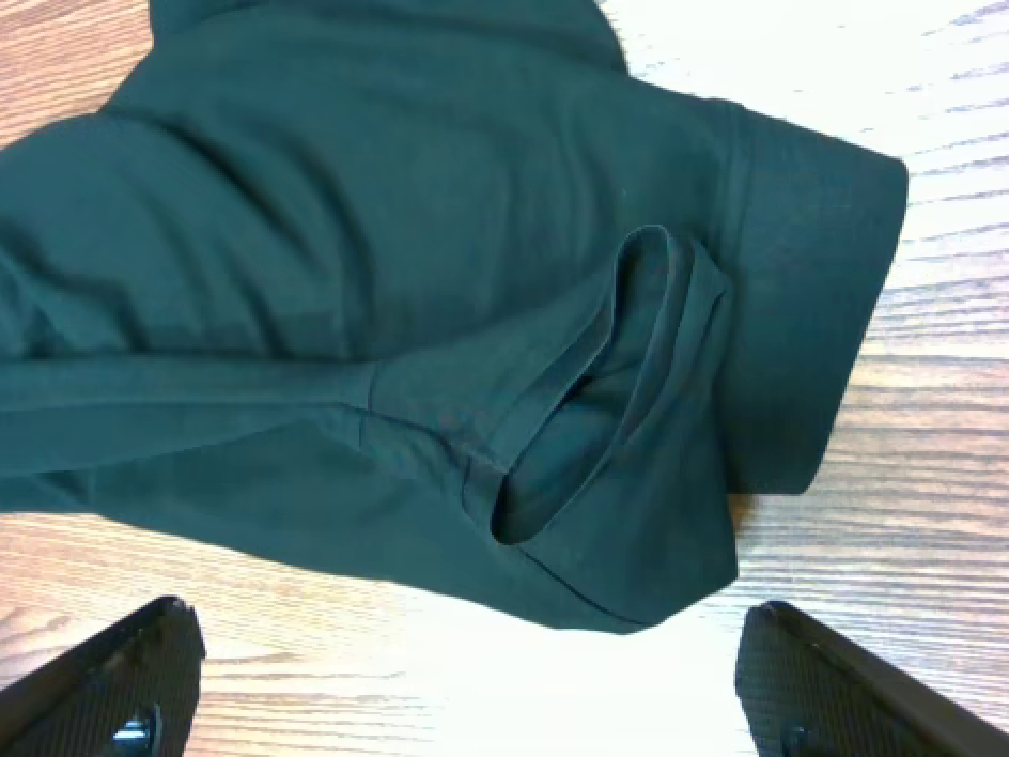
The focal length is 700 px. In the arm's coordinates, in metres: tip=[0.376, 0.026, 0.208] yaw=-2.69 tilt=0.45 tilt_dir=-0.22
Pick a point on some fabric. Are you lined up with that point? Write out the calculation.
Fabric: pixel (385, 311)
Where the gripper would land: (638, 406)
Error right in the image ≈ -0.125 m
Error up in the image ≈ 0.031 m
Image right, in the arm's axes = (cos(yaw), sin(yaw)) = (cos(-2.69), sin(-2.69)) = (-0.900, -0.436)
Image up, in the arm's axes = (-sin(yaw), cos(yaw)) = (0.436, -0.900)
Move = error right × image right + error up × image up = -0.125 × (-0.900, -0.436) + 0.031 × (0.436, -0.900) = (0.126, 0.027) m
New position = tip + move = (0.376, 0.026) + (0.126, 0.027) = (0.502, 0.053) m
Length of the move = √(0.126² + 0.027²) = 0.129 m
Lined up (within 0.02 m)? 0.129 ≥ 0.02, so no
